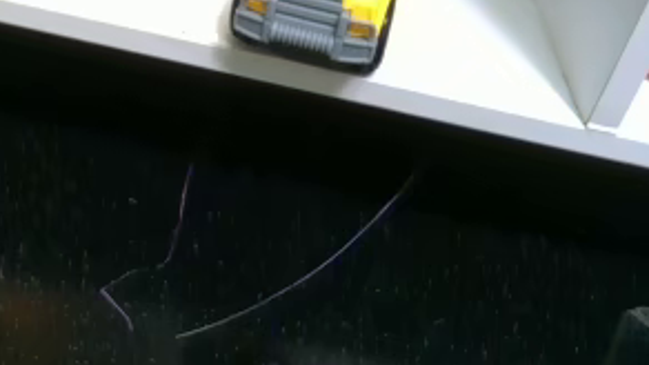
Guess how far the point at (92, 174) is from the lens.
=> The point at (92, 174) sits about 363 millimeters away.
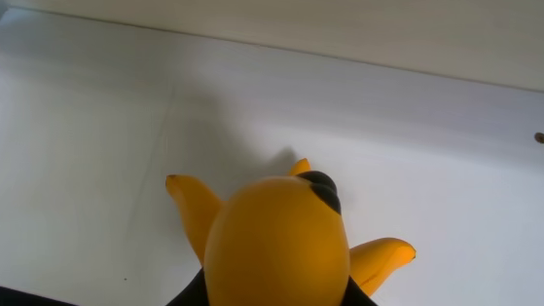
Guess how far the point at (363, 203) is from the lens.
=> The point at (363, 203) sits about 184 millimeters away.
